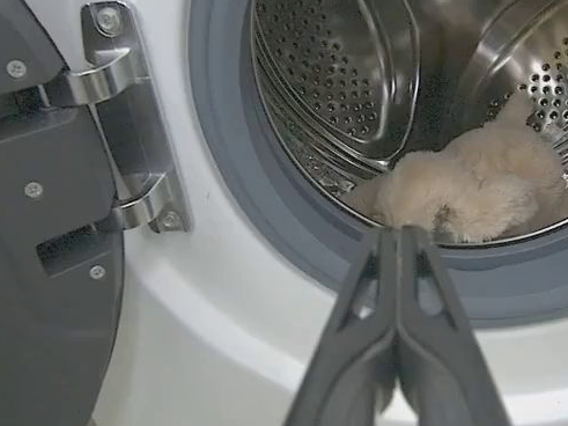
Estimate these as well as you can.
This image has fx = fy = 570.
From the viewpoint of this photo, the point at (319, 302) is 402 millimetres away.
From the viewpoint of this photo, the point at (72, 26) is 325 millimetres away.
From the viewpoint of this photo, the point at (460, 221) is 435 millimetres away.
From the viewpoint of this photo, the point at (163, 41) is 329 millimetres away.
